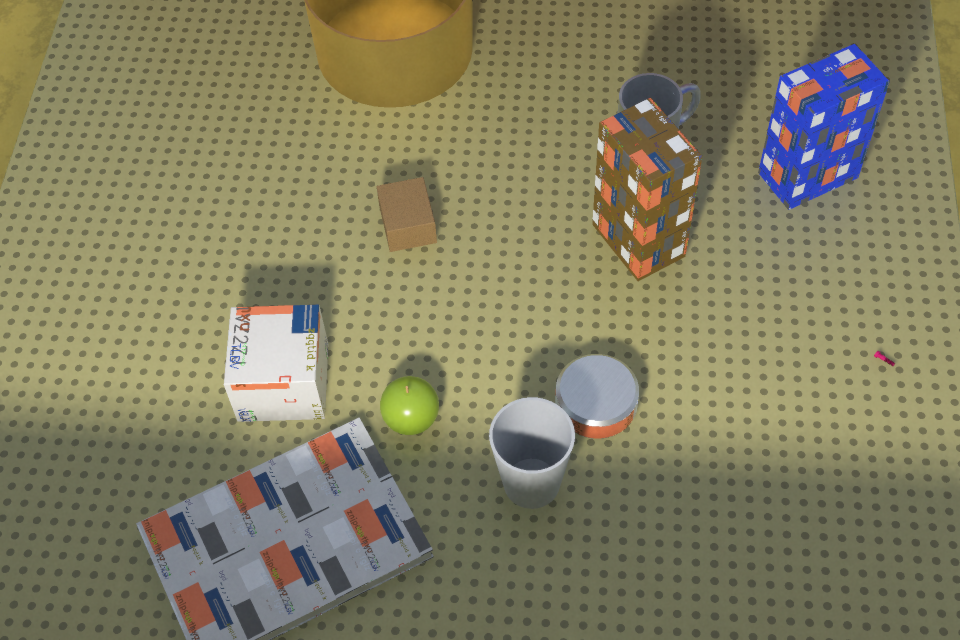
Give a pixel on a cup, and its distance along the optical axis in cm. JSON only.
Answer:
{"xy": [531, 448], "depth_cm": 137.7}

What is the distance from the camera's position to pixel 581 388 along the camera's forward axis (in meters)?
1.398

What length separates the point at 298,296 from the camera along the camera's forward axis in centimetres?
151.1

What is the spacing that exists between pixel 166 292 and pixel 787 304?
0.681 meters

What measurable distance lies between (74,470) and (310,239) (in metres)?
0.363

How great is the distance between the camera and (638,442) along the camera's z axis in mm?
1403

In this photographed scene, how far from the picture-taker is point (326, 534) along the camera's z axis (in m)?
1.339

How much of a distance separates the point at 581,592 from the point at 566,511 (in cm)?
8.6

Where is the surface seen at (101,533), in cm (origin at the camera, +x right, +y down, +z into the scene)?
(-37.7, 21.2, 136.6)

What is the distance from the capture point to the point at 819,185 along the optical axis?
1543 millimetres

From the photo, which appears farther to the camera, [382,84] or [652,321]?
[382,84]

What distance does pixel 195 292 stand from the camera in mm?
1518

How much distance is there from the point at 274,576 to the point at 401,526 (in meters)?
0.131

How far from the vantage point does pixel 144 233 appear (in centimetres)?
156.3

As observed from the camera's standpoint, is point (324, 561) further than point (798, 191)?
No

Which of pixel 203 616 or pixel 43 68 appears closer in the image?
pixel 203 616

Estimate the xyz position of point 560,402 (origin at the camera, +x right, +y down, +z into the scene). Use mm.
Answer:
(82, 84, 1393)

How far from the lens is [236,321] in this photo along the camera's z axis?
1.401 metres

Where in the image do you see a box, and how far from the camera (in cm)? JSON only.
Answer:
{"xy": [821, 125], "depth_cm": 144.0}
